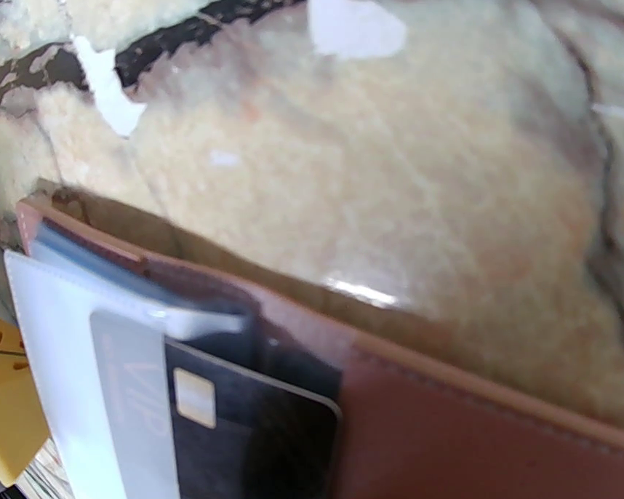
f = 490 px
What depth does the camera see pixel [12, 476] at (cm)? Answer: Depth: 10.8 centimeters.
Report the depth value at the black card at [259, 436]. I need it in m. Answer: The camera is 0.080 meters from the black card at [259, 436].
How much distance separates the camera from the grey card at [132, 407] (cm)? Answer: Roughly 9.4 centimeters.
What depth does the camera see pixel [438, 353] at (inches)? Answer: It's roughly 2.7 inches from the lens.
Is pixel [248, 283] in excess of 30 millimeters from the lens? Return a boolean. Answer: true
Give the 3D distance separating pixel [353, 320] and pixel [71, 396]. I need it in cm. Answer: I'd say 7.6 centimeters.
